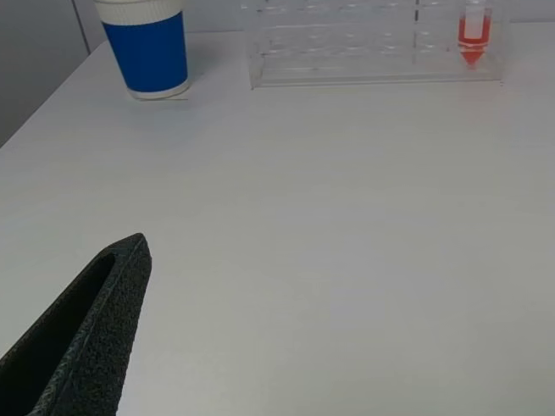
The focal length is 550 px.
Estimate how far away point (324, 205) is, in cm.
37.0
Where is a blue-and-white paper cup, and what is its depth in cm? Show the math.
Position in the image: (144, 35)
Edge pixels: (109, 41), (183, 35)
Span in the image = sqrt((183 - 109)^2 + (41 - 35)^2) = 74 px
Physical span: about 6.5 cm
Distance = focal length * physical span / span in the image = 550 * 6.5 / 74 = 48.3 cm
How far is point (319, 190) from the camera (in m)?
0.385
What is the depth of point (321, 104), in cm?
49.6
